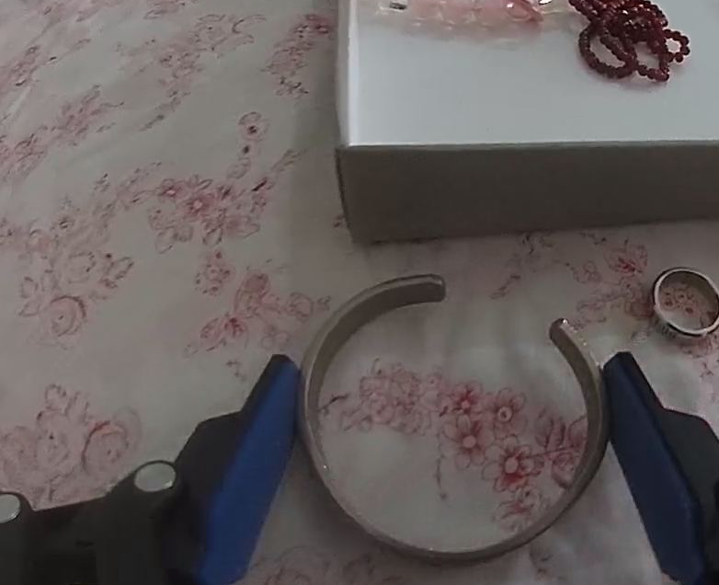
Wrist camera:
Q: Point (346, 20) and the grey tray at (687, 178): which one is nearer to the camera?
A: grey tray at (687, 178)
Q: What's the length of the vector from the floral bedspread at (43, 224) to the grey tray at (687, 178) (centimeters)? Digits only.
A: 19.5
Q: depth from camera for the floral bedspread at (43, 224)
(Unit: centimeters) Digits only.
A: 16.6
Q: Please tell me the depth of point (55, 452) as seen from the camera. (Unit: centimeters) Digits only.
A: 12.5
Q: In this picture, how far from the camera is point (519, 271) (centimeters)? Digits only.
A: 14.2
